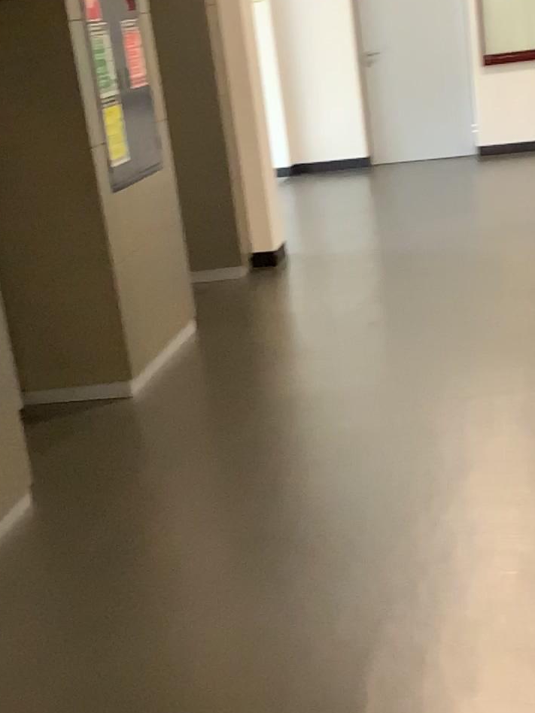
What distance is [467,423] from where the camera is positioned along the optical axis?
4.37 metres

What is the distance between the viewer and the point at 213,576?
3507 millimetres

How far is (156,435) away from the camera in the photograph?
466 cm

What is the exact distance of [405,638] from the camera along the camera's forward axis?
9.96 ft

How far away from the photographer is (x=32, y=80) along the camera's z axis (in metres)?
4.90

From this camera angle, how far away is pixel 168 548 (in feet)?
12.2

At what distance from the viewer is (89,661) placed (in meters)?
3.14

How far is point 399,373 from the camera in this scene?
498 cm
